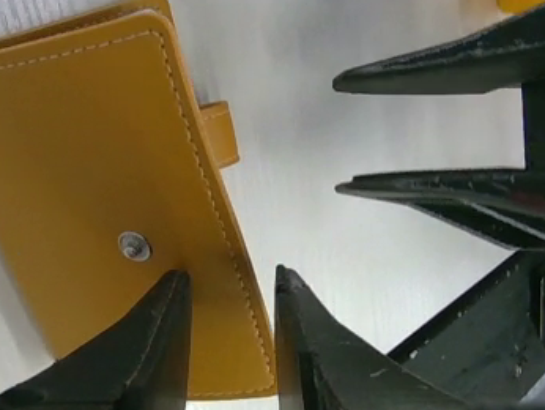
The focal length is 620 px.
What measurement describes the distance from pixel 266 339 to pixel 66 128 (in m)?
0.072

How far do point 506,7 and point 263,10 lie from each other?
159 millimetres

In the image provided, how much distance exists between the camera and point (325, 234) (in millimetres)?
281

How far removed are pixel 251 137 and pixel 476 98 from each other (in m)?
0.160

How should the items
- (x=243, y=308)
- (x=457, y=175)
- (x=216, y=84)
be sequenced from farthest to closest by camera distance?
(x=216, y=84)
(x=457, y=175)
(x=243, y=308)

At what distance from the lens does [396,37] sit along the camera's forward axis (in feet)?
0.926

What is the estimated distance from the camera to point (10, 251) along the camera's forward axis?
0.552 feet

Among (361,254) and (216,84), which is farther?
(361,254)

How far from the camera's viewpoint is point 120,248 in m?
0.153

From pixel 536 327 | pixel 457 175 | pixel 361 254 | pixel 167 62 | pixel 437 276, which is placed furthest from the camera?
pixel 536 327

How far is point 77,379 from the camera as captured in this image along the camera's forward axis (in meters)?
0.080

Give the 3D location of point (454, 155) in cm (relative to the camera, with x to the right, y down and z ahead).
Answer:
(9.7, -2.7, 33.9)

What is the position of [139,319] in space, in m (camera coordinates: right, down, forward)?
(-0.023, 0.020, 0.106)

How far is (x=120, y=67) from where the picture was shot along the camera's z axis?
126 mm

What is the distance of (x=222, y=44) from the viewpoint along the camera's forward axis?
0.218 metres

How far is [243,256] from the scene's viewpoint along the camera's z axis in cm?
14.6

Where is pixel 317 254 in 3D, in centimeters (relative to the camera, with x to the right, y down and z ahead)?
(2.0, 2.2, 27.9)

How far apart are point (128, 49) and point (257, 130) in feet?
0.383

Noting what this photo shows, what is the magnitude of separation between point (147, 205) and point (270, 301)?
12.8cm

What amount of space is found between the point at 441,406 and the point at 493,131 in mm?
314

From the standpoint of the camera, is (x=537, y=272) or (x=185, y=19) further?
(x=537, y=272)

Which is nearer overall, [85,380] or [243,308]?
[85,380]

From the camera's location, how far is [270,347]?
0.158 metres
